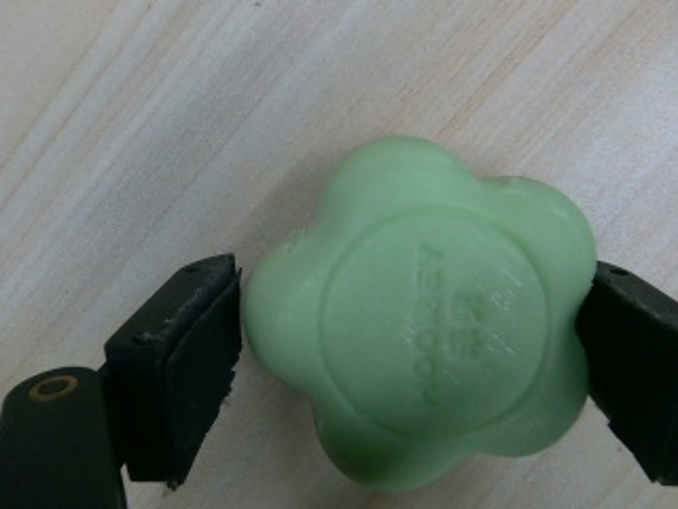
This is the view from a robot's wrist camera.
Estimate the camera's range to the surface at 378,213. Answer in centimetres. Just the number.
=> 6.9
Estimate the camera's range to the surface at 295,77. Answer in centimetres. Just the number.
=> 10.8
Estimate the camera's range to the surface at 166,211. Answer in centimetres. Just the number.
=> 11.1
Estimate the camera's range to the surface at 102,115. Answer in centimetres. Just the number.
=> 11.0
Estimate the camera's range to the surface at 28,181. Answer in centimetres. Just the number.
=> 11.2
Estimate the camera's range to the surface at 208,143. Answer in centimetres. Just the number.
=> 11.0
